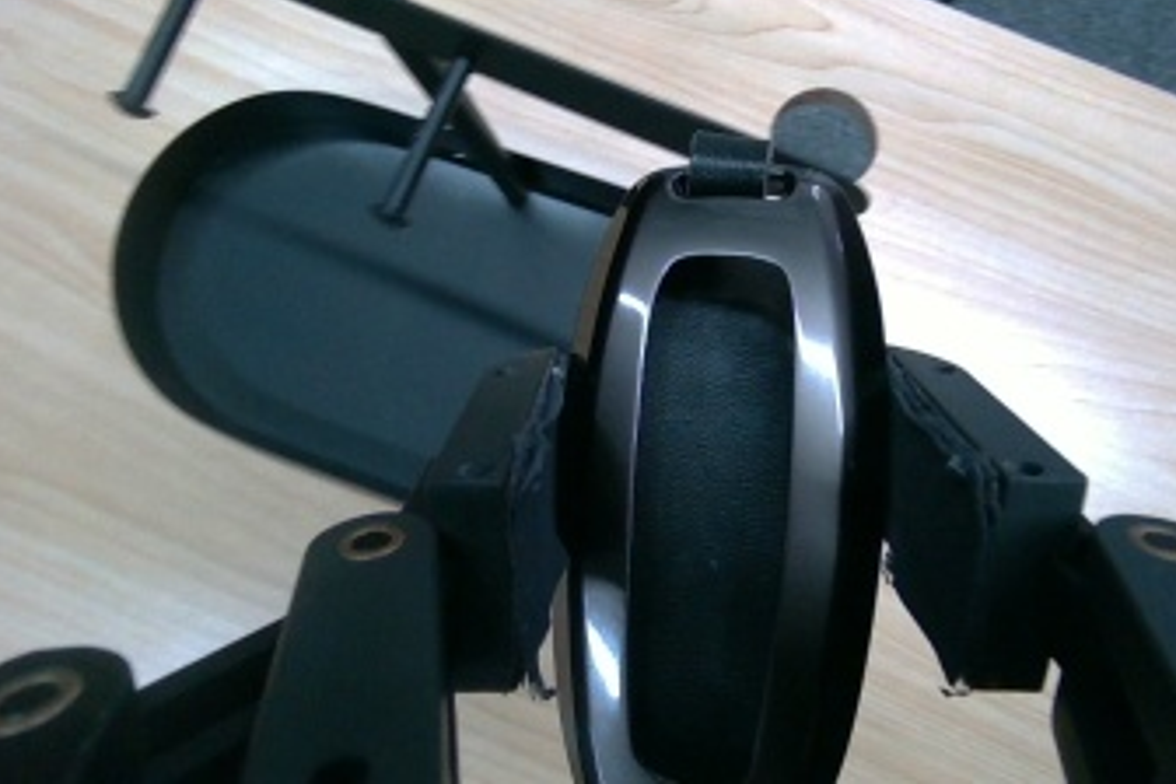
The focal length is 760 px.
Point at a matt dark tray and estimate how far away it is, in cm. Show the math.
Pixel: (320, 320)
Edges: (289, 456), (402, 118)
Size in pixels = sqrt((402 - 289)^2 + (456 - 118)^2) = 356 px
Physical size: about 16.4 cm
Depth = focal length * physical size / size in pixels = 760 * 16.4 / 356 = 35.0 cm
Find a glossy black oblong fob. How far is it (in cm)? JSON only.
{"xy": [719, 512], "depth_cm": 8.5}
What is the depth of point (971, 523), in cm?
7.1
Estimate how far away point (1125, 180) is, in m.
0.344
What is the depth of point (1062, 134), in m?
0.346
